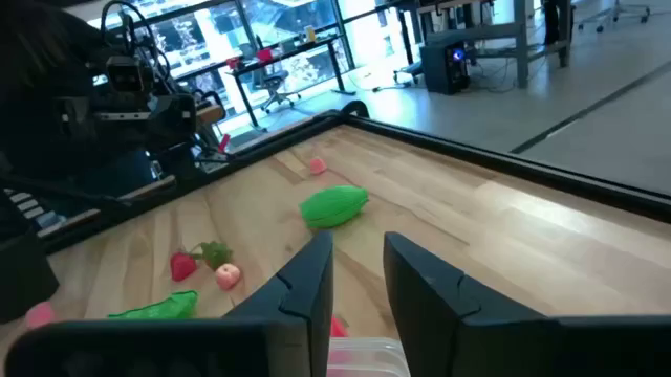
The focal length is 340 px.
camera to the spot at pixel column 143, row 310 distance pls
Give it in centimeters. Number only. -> 36
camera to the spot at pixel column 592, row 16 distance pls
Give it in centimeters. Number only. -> 373
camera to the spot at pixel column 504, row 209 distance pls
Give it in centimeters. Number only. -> 37
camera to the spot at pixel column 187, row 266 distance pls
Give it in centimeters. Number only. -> 44
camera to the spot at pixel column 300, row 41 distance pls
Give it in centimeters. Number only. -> 377
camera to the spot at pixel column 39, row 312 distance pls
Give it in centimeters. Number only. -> 43
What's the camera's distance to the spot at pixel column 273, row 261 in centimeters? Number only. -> 41
